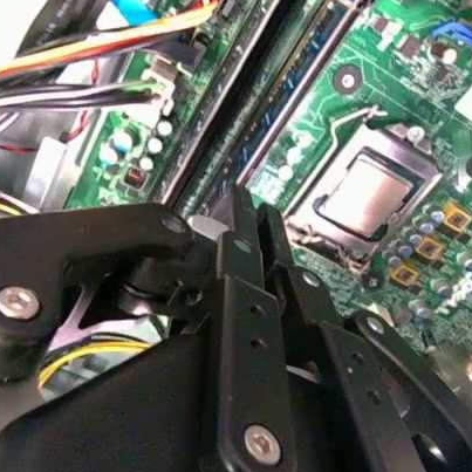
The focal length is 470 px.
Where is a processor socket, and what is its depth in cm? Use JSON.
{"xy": [368, 185], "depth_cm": 20.7}
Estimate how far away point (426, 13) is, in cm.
17.4
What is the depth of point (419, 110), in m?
0.194
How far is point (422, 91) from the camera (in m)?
0.189
